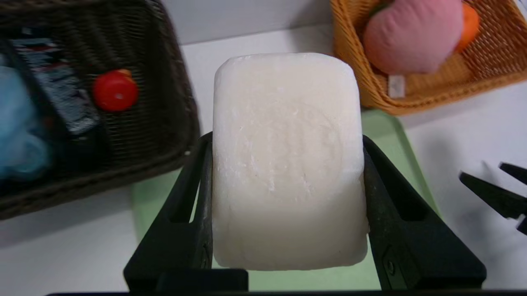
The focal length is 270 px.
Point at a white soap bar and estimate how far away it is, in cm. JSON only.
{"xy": [290, 221], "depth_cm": 8.9}
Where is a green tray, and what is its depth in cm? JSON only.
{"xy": [352, 278], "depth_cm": 33.0}
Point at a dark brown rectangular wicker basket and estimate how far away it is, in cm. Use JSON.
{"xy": [112, 33], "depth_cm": 30.6}
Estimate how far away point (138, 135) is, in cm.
32.9
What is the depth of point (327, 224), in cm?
8.9
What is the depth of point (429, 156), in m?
0.40
